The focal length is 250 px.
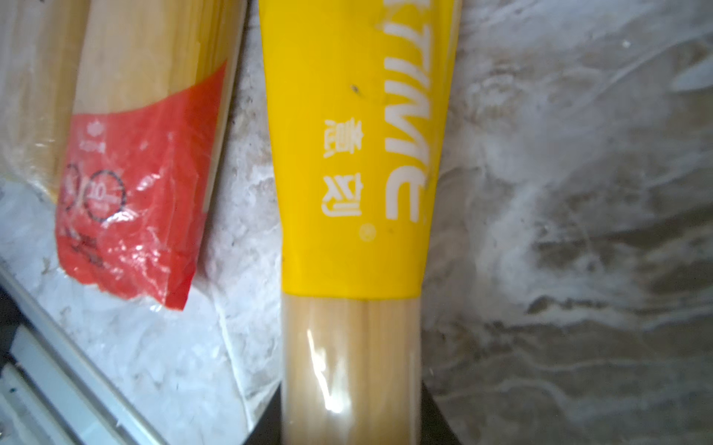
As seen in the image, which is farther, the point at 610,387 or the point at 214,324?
the point at 214,324

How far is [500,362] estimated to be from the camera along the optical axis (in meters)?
0.096

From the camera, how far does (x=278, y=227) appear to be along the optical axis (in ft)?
0.401

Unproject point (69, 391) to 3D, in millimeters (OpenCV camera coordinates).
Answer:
(-182, 104, 161)

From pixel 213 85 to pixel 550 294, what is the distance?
0.538 ft

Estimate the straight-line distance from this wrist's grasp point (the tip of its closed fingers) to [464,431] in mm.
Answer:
53

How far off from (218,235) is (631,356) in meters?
0.176

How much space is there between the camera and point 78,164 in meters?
0.112

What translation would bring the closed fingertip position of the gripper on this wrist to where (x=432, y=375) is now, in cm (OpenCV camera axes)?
(3.4, 0.9, 0.8)

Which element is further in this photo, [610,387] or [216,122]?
[216,122]

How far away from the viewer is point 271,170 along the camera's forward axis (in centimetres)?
12.4

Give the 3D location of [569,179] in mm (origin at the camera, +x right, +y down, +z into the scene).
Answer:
(80, -14, 91)

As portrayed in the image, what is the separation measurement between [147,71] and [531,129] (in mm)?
161

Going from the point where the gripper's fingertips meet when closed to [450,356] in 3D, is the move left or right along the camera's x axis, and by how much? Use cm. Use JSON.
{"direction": "right", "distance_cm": 4.1}

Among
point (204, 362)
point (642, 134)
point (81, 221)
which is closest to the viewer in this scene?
point (642, 134)

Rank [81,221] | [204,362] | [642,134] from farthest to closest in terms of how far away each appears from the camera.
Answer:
1. [204,362]
2. [81,221]
3. [642,134]

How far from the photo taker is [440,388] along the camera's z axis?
101mm

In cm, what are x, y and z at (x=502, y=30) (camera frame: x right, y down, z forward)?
(6.0, -7.0, 9.9)

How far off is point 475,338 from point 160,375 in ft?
0.547

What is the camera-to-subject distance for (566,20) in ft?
0.305

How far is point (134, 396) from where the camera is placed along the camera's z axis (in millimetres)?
146

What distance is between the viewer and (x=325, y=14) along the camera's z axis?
0.065m

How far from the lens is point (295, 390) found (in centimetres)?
5.9

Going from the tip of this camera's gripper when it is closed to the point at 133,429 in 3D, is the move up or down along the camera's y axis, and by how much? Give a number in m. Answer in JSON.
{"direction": "down", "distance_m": 0.064}

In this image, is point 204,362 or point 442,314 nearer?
point 442,314

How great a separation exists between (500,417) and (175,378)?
16.0 centimetres

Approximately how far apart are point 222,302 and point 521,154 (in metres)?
0.151
